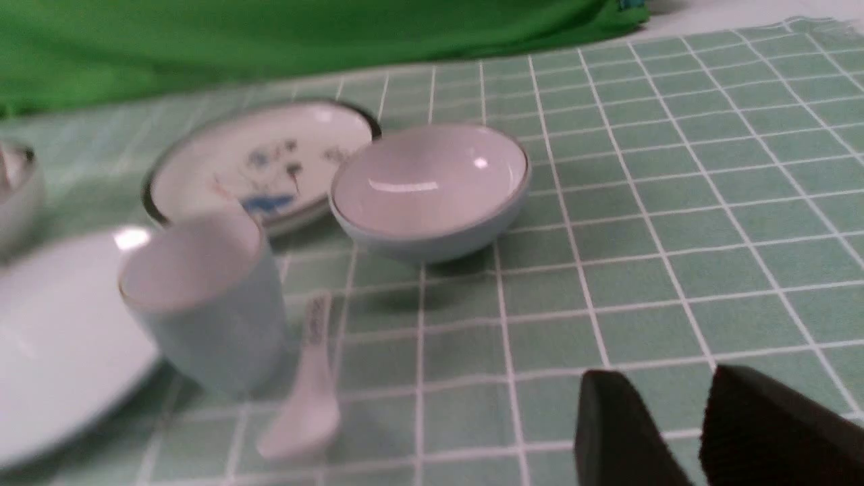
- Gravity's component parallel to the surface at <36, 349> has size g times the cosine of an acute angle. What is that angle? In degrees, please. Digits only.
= 86
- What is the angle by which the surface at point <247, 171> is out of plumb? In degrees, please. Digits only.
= 86
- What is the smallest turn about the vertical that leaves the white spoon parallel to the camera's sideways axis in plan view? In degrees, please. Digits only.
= 78
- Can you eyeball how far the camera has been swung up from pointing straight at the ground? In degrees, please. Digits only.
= 53
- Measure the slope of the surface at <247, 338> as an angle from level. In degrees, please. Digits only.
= 76
